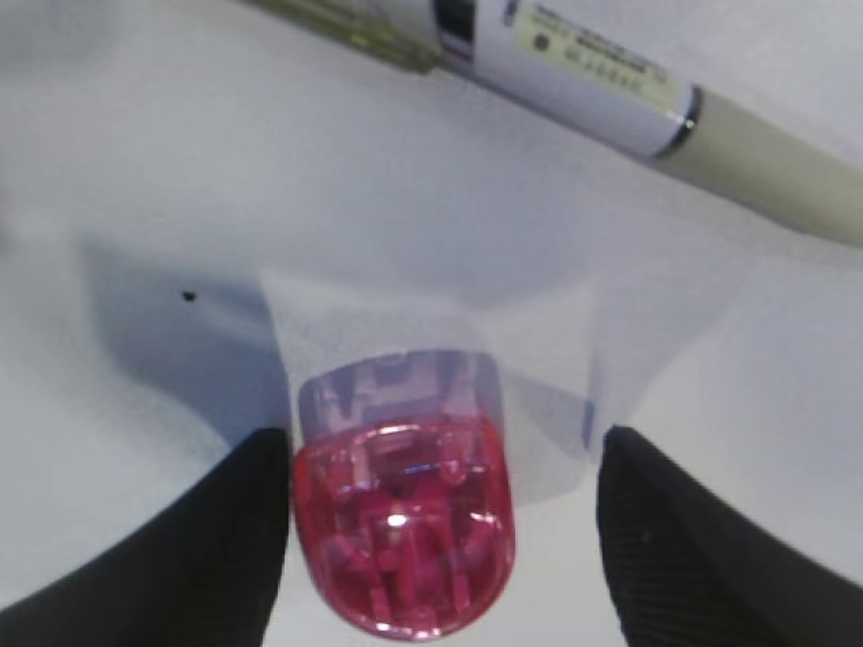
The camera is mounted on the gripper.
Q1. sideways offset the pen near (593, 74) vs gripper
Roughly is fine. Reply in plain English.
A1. The sideways correction needed to align the end effector with the pen near (593, 74) is 2 centimeters to the right.

